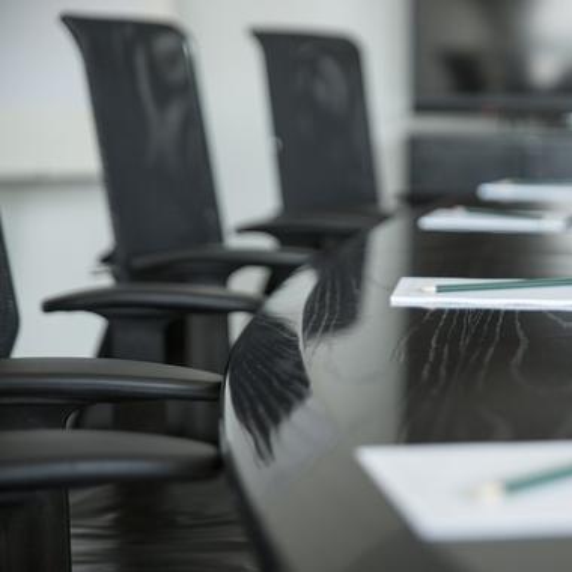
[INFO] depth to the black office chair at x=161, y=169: 7.5 ft.
